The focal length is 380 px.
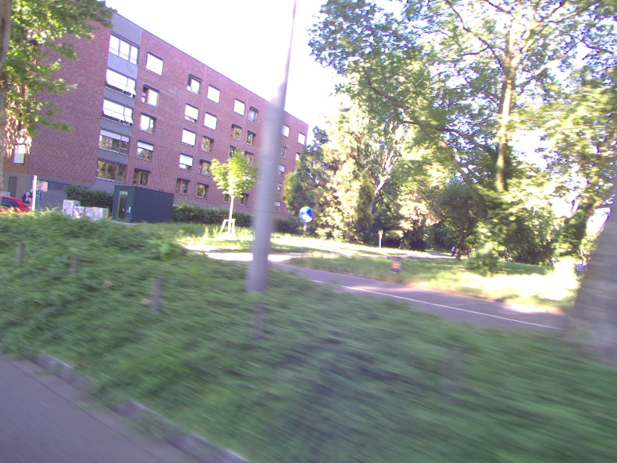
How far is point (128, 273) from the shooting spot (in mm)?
5451

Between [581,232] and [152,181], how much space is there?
4206 cm

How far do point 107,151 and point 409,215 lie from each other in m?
33.6

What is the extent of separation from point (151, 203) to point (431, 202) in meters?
26.3

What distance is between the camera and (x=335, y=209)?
3959 centimetres

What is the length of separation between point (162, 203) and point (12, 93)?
811 inches

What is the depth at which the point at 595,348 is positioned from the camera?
3055 mm

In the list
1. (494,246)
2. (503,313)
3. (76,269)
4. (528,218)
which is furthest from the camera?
(528,218)

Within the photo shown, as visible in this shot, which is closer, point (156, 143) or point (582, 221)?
point (582, 221)

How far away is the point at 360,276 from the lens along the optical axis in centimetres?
1302

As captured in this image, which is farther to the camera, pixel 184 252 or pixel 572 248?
pixel 572 248

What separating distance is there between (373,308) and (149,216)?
100ft

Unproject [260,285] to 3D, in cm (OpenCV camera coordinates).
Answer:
(-63, 68, 500)

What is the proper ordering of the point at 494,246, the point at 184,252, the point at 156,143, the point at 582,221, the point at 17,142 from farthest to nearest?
1. the point at 156,143
2. the point at 17,142
3. the point at 582,221
4. the point at 494,246
5. the point at 184,252

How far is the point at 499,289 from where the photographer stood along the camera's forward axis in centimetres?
1322

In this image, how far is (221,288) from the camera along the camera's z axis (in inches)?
197

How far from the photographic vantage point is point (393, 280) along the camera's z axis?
12.4m

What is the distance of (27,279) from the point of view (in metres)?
5.04

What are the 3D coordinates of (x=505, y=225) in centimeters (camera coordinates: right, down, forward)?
(1165, -32, 2219)

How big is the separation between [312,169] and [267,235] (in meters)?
35.7

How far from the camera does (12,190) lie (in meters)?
36.3

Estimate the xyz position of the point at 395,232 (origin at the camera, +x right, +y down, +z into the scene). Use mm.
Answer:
(10112, 84, 44228)
